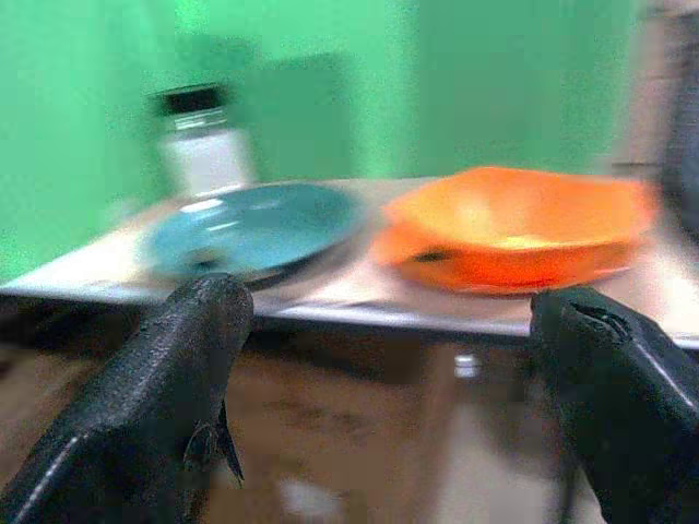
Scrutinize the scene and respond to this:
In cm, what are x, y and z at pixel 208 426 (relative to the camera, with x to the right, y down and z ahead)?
(-2.4, 2.7, 7.4)

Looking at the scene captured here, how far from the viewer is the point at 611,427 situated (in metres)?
0.071

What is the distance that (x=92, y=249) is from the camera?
1.760 ft

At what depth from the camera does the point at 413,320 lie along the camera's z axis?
33.7 centimetres

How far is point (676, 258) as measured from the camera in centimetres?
37.1

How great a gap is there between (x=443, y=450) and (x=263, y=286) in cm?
58.8

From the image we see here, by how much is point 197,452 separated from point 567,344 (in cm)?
6.8

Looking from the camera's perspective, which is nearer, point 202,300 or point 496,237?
point 202,300

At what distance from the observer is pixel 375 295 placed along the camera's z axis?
36.7cm

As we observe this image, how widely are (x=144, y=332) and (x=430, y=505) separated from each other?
885 millimetres

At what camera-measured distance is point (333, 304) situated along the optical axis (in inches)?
14.37

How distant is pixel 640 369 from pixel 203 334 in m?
0.069

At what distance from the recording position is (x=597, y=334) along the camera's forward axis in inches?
2.95

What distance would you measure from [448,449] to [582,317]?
917 mm

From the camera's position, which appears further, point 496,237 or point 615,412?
point 496,237

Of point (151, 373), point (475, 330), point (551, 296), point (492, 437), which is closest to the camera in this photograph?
point (151, 373)

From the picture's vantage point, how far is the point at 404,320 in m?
0.339

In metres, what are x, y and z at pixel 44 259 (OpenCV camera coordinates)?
(-0.354, -0.002, 0.507)

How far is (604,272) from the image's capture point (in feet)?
1.105

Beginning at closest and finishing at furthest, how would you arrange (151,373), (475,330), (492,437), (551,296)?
1. (151,373)
2. (551,296)
3. (475,330)
4. (492,437)

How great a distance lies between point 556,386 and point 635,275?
327 millimetres

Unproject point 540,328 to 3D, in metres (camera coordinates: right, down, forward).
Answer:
(0.039, 0.014, 0.093)

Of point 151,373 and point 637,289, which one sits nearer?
point 151,373
